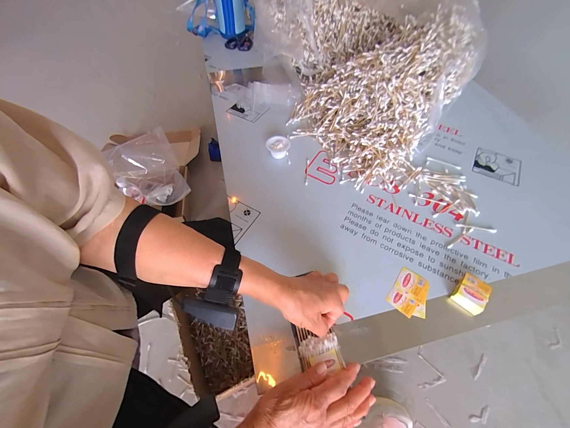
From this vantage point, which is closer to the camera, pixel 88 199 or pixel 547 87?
pixel 88 199

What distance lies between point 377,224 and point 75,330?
463 mm

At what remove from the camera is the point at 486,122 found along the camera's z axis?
70.1cm

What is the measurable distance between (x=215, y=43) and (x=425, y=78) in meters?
0.735

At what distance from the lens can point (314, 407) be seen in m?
0.288

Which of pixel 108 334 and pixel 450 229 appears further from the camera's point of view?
pixel 450 229

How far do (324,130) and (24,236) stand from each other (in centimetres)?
54.7

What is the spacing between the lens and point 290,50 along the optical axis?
647 millimetres

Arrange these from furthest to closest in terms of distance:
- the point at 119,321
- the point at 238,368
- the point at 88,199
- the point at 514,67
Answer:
the point at 514,67 > the point at 238,368 > the point at 119,321 > the point at 88,199

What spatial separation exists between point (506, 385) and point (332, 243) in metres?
0.745

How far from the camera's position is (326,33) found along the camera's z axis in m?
0.700

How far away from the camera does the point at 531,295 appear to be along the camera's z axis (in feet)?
1.354

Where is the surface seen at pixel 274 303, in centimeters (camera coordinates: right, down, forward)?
(-1.3, 11.3, 31.8)

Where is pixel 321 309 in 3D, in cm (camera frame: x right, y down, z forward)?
(4.7, 12.4, 32.8)

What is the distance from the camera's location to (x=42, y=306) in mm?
184

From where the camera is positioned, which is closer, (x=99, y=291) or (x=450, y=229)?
(x=99, y=291)

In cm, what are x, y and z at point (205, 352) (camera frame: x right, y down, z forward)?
(-22.6, 39.2, 71.2)

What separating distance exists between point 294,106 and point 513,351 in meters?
0.973

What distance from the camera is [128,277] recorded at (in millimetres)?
288

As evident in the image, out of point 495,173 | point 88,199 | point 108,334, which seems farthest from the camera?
point 495,173

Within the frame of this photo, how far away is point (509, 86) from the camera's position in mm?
884

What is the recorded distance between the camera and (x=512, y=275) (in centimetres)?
42.8

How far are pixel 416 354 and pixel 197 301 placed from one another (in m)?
0.747
